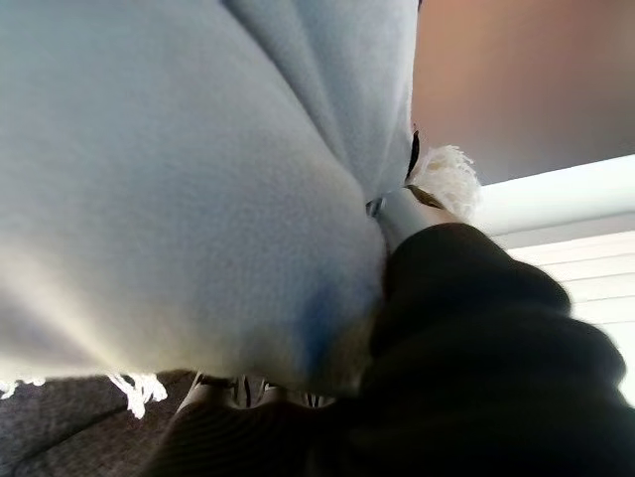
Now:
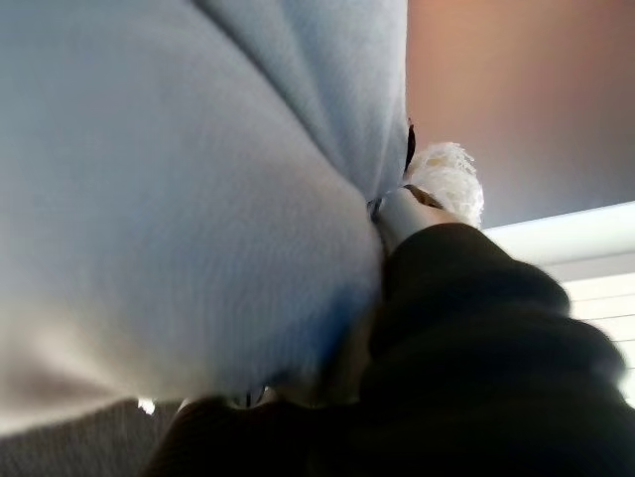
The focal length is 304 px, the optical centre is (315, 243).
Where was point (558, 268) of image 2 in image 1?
[522, 236]
